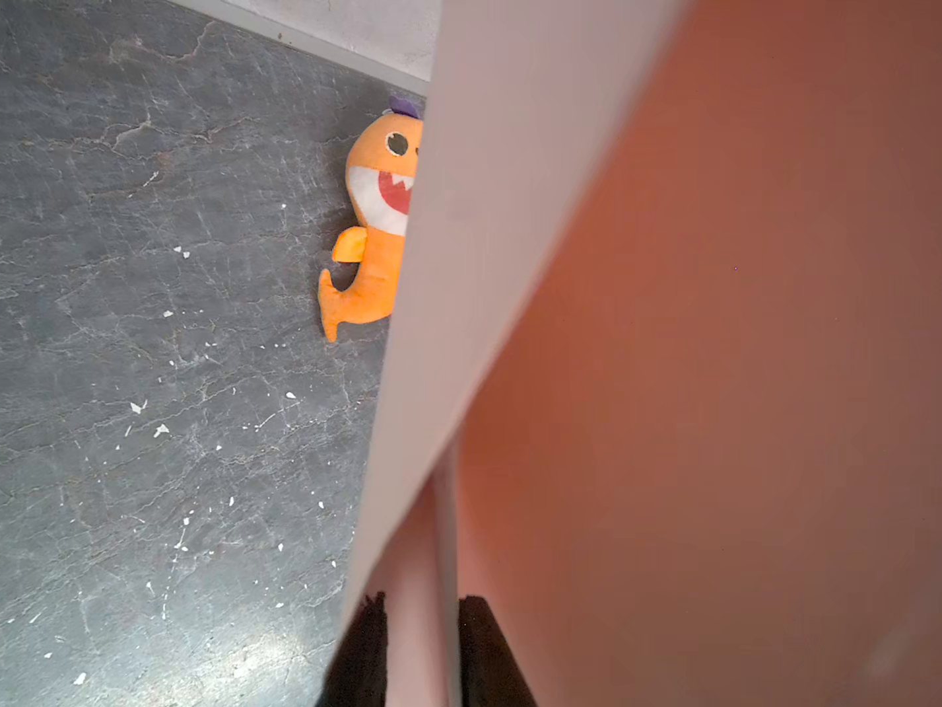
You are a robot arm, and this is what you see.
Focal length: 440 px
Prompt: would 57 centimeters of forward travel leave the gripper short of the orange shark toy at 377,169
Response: No

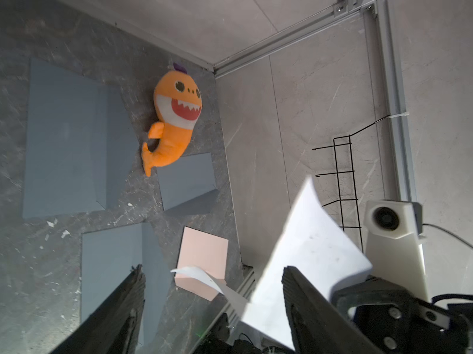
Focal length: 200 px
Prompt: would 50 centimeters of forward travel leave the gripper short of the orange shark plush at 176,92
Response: No

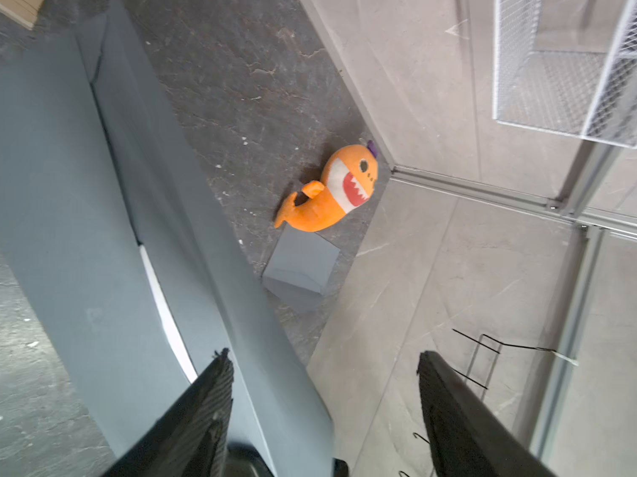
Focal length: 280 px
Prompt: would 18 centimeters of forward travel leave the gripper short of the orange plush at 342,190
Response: Yes

